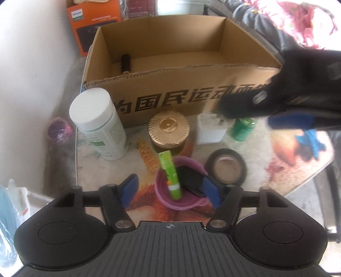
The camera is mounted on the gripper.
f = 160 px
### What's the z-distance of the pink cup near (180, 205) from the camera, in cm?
I'd say 18.4 cm.

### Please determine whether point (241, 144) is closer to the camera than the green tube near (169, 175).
No.

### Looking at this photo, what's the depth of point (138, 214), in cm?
Approximately 19.2 cm.

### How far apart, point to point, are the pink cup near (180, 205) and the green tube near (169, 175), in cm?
Just about 4.1 cm.

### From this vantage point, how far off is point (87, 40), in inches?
38.0 in, roughly.

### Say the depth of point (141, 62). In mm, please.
Estimated at 334 mm.

